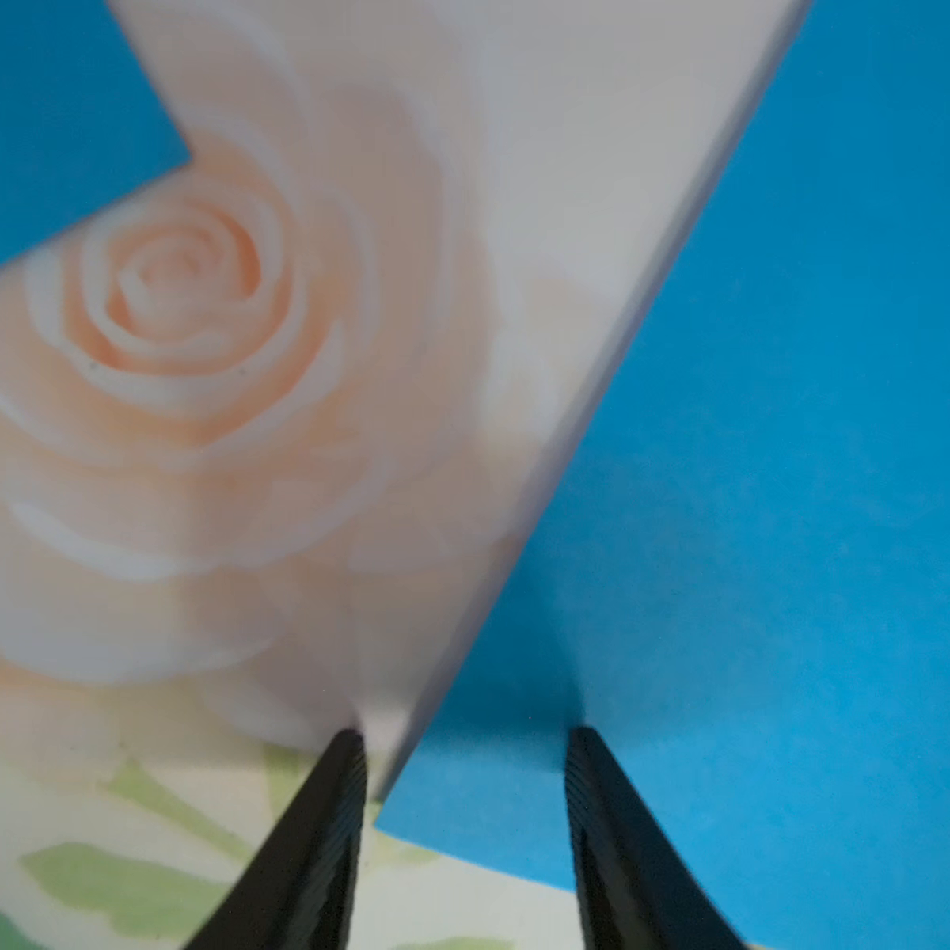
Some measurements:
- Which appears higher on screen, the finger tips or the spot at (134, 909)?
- the finger tips
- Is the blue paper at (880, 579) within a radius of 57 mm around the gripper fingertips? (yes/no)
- no
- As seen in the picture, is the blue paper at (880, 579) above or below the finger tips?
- above
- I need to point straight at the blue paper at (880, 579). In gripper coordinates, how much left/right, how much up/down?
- right by 70 mm, up by 30 mm
